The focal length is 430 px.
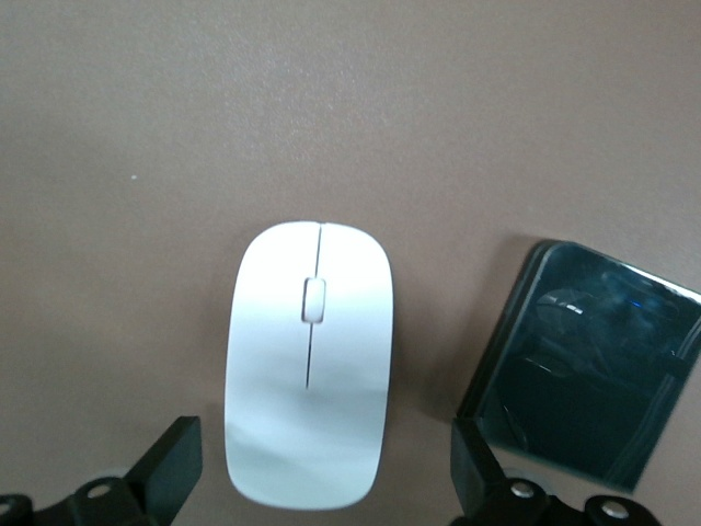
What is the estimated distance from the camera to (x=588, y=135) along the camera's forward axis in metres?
0.168

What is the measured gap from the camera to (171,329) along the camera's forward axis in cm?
17.1

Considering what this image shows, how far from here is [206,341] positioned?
0.172 metres

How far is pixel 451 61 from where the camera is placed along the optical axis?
162mm

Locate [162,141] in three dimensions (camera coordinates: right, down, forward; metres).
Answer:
(-0.073, -0.048, 0.161)

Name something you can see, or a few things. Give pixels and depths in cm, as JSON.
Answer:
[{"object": "mouse", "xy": [309, 362], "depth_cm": 16.1}, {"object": "phone", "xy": [586, 377], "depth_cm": 16.5}]

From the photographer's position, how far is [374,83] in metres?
0.162

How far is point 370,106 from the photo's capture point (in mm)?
163

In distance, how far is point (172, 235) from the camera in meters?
0.166

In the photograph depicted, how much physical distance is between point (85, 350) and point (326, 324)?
3.90 inches

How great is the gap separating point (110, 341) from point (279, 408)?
7.5cm

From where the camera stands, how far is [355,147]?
165 mm

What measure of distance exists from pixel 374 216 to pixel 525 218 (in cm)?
6.1

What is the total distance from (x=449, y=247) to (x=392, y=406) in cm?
7.1

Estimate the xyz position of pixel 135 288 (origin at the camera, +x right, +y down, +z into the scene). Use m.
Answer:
(-0.087, 0.008, 0.168)
